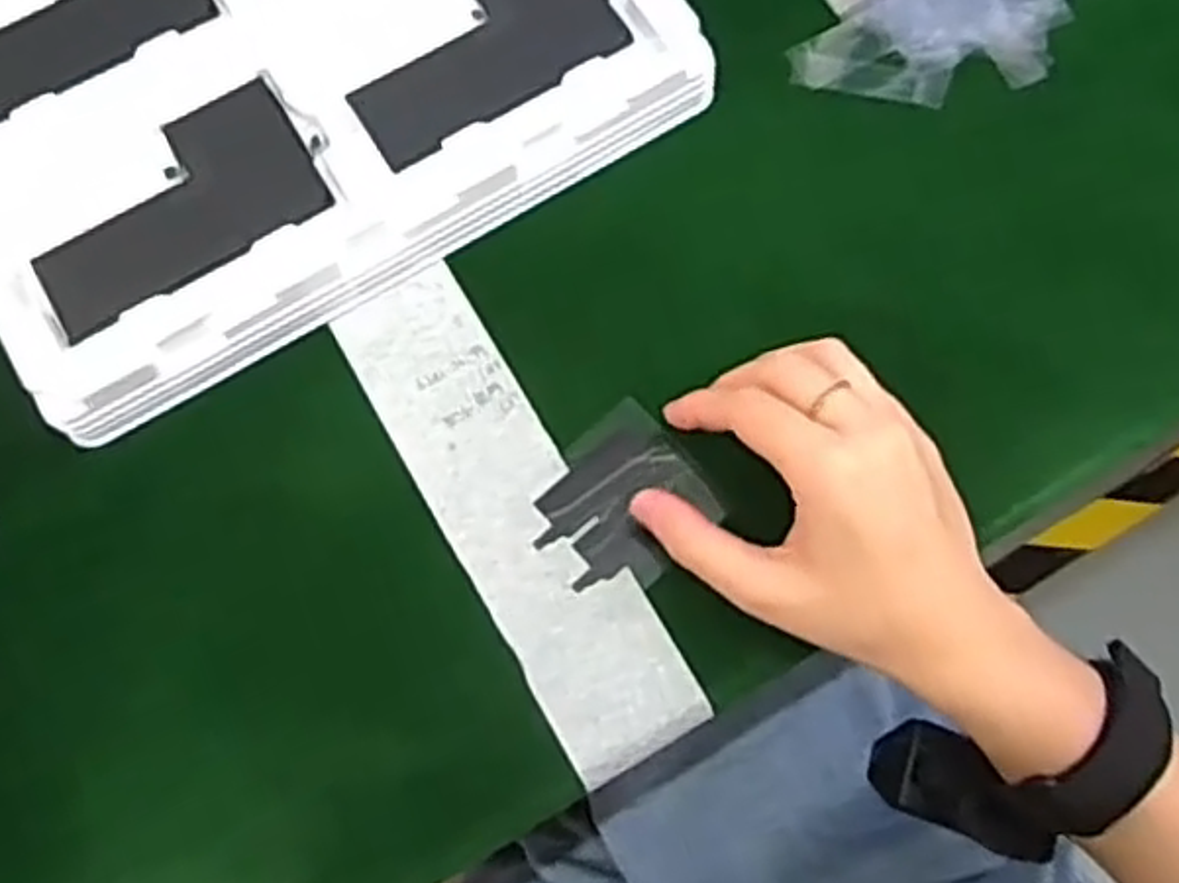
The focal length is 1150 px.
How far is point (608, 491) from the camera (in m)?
0.41
